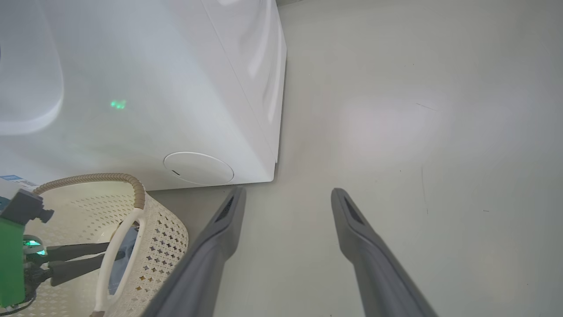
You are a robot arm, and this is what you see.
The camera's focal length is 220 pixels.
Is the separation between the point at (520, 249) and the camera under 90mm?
No
